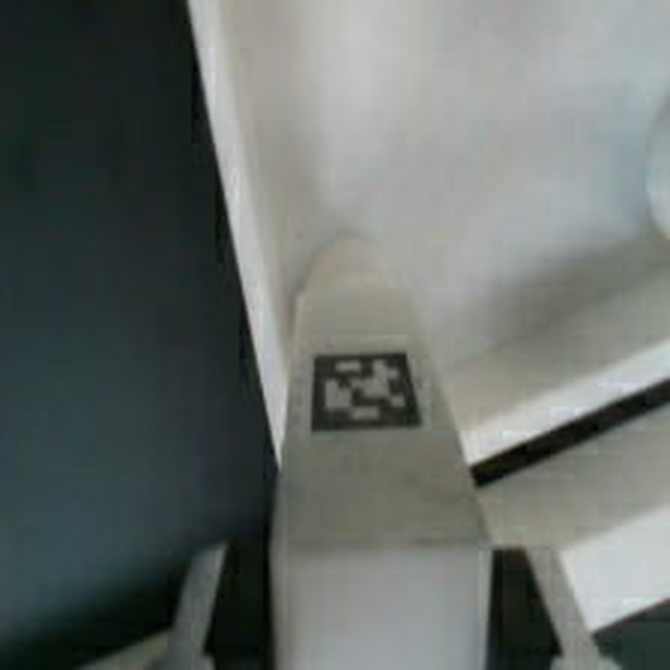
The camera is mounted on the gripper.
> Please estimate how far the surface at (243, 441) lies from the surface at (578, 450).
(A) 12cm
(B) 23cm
(A) 12cm
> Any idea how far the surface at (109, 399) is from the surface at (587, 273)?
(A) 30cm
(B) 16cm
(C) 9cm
(B) 16cm
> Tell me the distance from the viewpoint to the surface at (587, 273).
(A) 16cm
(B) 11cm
(A) 16cm
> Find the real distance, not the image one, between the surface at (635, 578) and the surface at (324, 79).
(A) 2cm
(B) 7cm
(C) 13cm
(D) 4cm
(C) 13cm
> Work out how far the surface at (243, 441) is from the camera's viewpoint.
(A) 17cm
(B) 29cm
(A) 17cm
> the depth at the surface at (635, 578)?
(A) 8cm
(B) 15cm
(B) 15cm
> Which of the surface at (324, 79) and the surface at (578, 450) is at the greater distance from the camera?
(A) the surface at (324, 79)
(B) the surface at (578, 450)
(B) the surface at (578, 450)
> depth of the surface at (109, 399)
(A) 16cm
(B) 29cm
(A) 16cm
